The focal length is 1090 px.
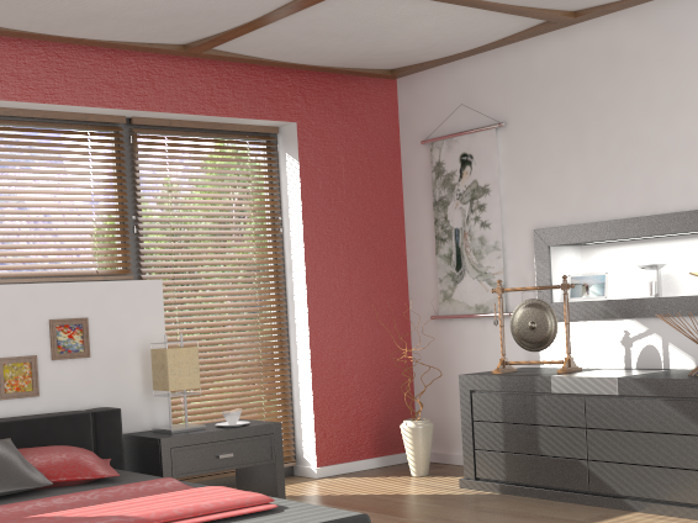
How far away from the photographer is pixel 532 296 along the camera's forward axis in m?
6.12

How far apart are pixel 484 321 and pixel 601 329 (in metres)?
0.86

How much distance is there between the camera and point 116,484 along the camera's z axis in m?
4.58

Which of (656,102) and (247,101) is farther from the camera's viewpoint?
(247,101)

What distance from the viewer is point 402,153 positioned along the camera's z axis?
22.9ft

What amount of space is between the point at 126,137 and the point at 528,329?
241 cm

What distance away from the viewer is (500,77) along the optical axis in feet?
20.7

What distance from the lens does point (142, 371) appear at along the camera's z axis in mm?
5652

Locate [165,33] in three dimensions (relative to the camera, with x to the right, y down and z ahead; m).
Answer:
(-0.87, -1.08, 5.31)

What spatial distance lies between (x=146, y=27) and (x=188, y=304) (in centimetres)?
173

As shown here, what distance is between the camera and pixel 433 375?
6778mm

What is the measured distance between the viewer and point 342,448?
21.5 ft

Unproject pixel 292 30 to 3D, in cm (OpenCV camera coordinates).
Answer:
(-27, -111, 537)

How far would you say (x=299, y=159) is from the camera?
21.3ft

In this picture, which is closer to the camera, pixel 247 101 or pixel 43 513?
pixel 43 513

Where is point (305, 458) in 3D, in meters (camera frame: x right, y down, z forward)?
(-0.26, 1.18, 6.50)

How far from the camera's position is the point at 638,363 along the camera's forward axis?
5.56 meters

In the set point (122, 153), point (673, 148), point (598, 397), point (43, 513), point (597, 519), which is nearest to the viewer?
point (43, 513)

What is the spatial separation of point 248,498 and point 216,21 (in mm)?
2373

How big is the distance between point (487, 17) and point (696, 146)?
1180 mm

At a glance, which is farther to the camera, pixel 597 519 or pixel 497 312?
pixel 497 312

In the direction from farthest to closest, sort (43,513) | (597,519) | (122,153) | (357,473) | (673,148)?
1. (357,473)
2. (122,153)
3. (673,148)
4. (597,519)
5. (43,513)

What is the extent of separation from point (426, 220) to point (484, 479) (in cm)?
181
